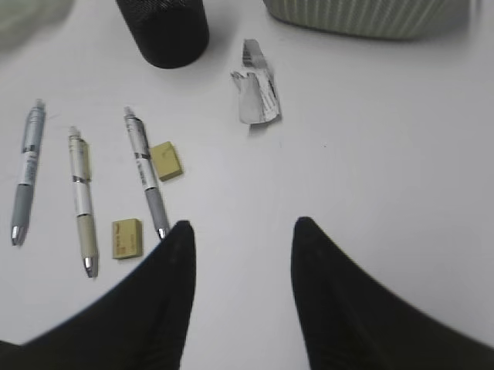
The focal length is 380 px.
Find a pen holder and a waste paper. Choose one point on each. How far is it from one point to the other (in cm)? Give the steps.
Pen holder: pixel (163, 27), depth ~ 34.1 cm
Waste paper: pixel (256, 93), depth ~ 35.5 cm
Difference in the image plane ~ 10.1 cm
Depth difference = 35.5 - 34.1 = 1.4 cm
Total distance = sqrt(difference in the image plane**2 + depth difference**2) = sqrt(10.1**2 + 1.4**2) = 10.2 cm
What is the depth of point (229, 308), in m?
0.294
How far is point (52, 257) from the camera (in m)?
0.321
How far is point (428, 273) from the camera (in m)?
0.292
